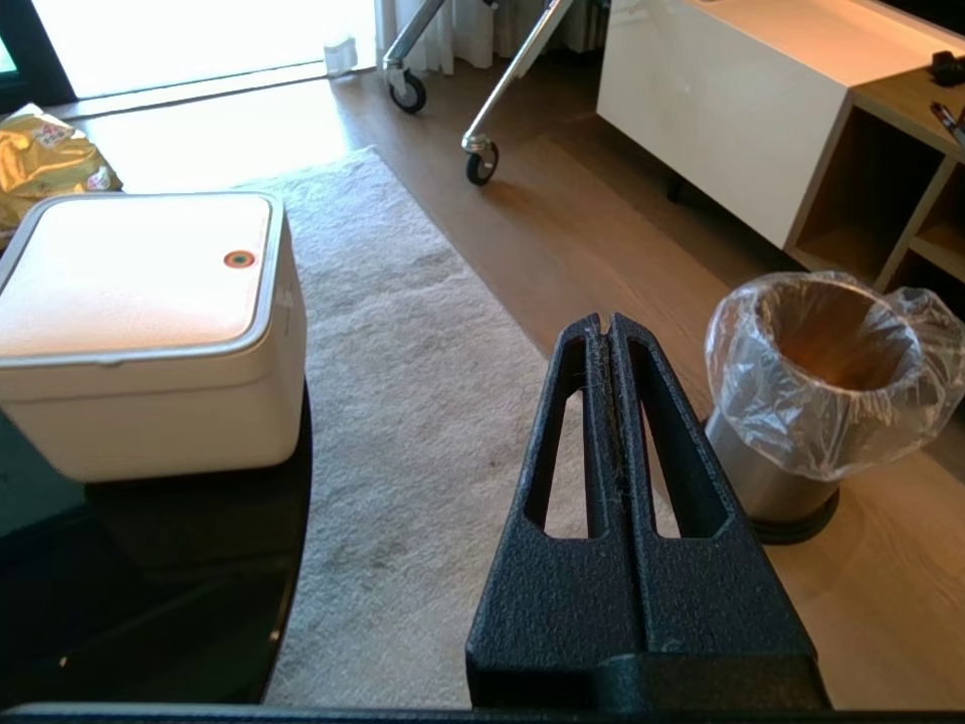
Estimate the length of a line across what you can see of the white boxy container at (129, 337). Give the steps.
Physical size ~ 17.4 cm
Endpoints: (127, 195), (131, 478)
Apparent size = sqrt((131 - 127)**2 + (478 - 195)**2) = 283 px
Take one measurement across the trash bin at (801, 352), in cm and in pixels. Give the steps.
Physical size ~ 25.7 cm
Endpoints: (746, 283), (888, 461)
Apparent size = sqrt((888 - 746)**2 + (461 - 283)**2) = 228 px
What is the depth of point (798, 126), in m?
1.07
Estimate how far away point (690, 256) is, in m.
1.37
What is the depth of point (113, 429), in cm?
36.0
